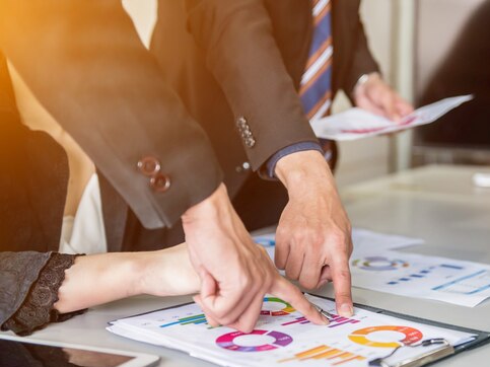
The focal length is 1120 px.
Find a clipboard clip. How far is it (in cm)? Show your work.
Location: (416, 359)
Opposite edges: (368, 364), (452, 346)
Span in the image = √((452 − 368)² + (364 − 346)²) = 86 px
Physical span ≈ 7.8 cm
Distance from the camera = focal length × physical span / span in the image = 1120 × 7.8 / 86 = 101.6 cm
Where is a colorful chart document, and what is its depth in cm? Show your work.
Location: (290, 344)
Opposite edges: (108, 328), (473, 338)
Span in the image = √((473 − 108)² + (338 − 328)²) = 365 px
Physical span ≈ 34.7 cm
Distance from the camera = focal length × physical span / span in the image = 1120 × 34.7 / 365 = 106.5 cm
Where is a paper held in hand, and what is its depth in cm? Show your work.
Location: (380, 124)
Opposite edges: (313, 130), (472, 97)
Span in the image = √((472 − 313)² + (130 − 97)²) = 162 px
Physical span ≈ 22.7 cm
Distance from the camera = focal length × physical span / span in the image = 1120 × 22.7 / 162 = 156.9 cm
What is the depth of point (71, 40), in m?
1.00
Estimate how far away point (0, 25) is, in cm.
99.1
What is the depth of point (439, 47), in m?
2.05
